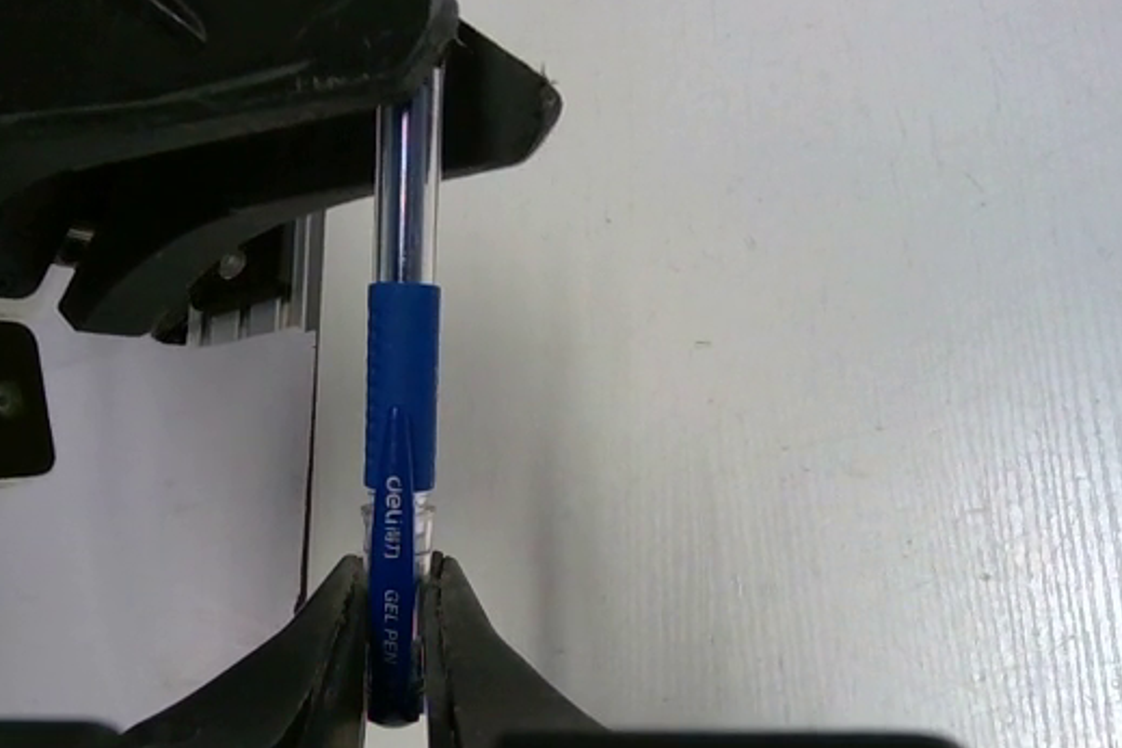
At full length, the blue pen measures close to 8.7 centimetres.
